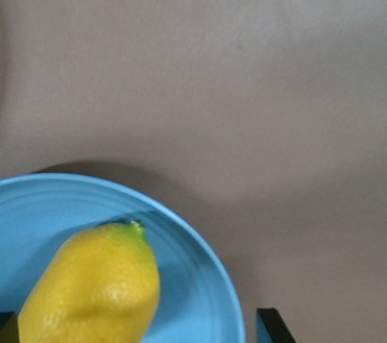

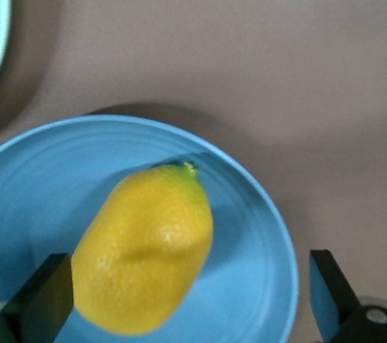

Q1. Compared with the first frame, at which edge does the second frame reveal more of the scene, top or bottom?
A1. bottom

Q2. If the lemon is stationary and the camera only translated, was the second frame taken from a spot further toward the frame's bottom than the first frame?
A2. yes

